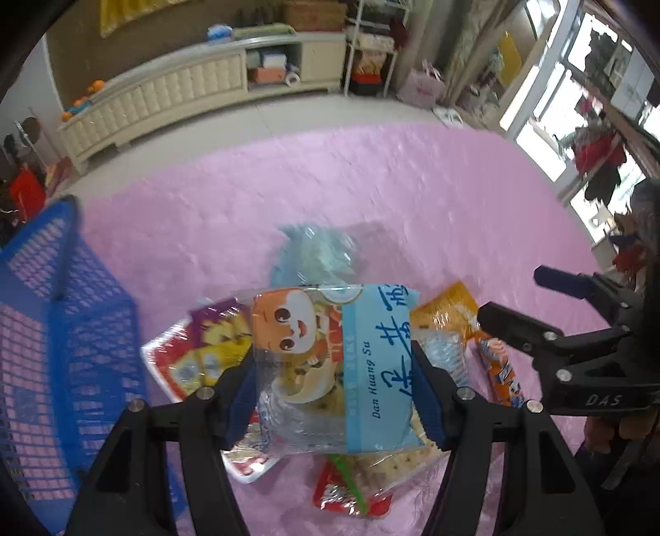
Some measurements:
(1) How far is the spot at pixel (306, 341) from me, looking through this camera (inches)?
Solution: 3.9 inches
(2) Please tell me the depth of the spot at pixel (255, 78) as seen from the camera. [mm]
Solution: 1006 millimeters
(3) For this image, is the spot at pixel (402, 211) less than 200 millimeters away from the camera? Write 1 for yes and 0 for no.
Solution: 0
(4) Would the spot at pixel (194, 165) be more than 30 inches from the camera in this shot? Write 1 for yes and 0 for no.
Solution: 0
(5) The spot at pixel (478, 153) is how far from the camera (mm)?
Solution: 432 millimeters
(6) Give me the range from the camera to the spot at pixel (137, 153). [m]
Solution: 0.883 meters
